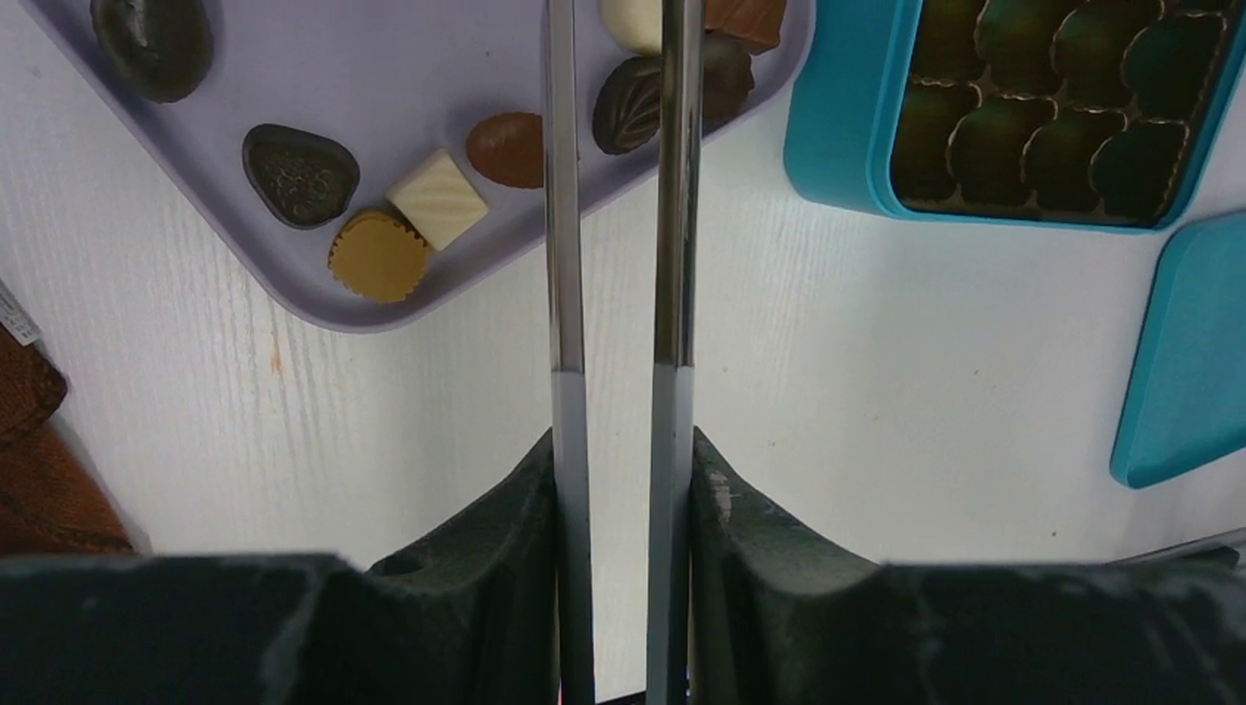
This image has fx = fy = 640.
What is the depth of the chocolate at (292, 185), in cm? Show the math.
Actual size ~ 2.8 cm
Edge pixels: (281, 220), (310, 134)
Size in the image = sqrt((310 - 281)**2 + (220 - 134)**2) = 91 px
Distance = focal length * actual size / size in the image = 640 * 2.8 / 91 = 19.7 cm
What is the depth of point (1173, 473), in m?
0.453
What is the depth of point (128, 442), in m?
0.213
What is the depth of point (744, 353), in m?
0.294
